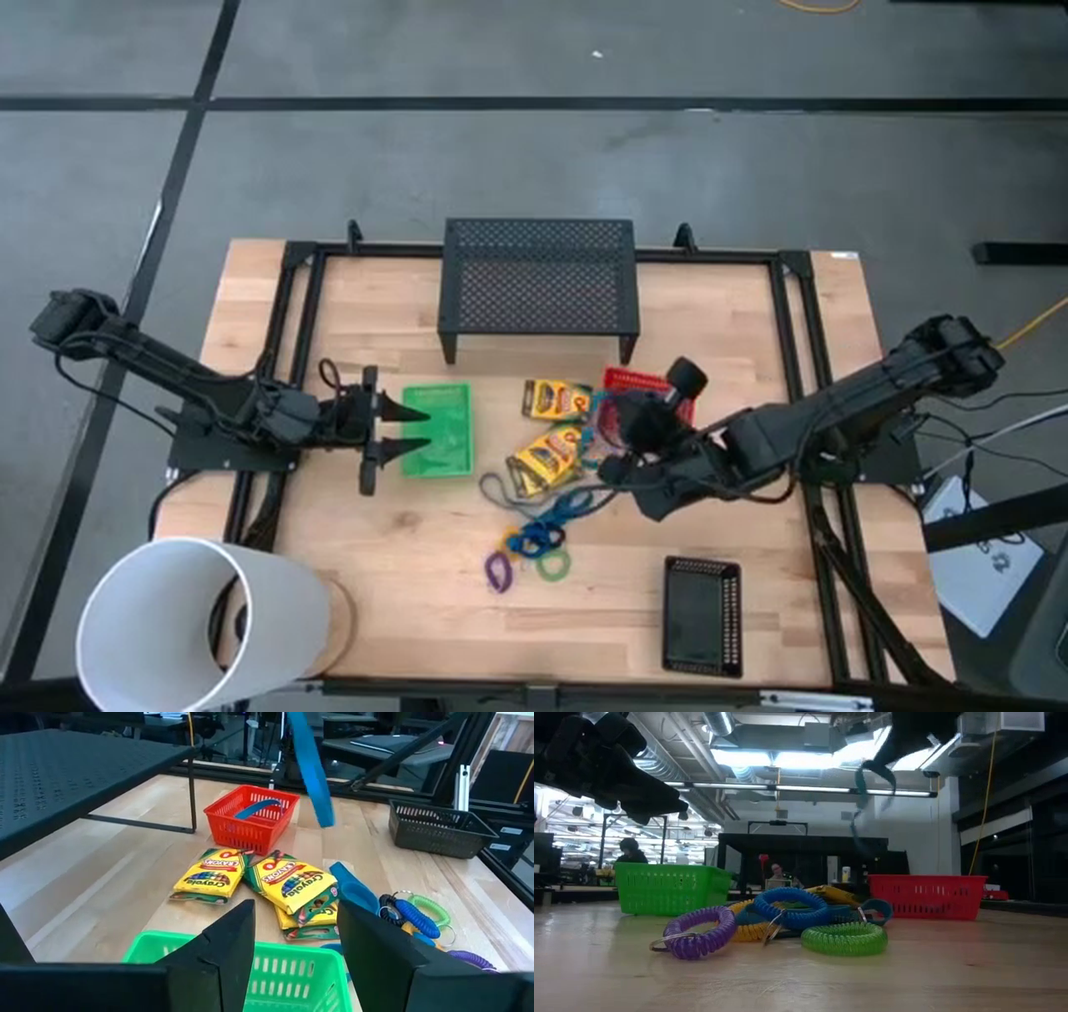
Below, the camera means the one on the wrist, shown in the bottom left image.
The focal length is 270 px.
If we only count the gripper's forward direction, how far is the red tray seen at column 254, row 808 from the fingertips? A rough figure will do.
~0.38 m
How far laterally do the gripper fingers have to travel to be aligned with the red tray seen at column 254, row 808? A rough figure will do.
0.04 m to the left
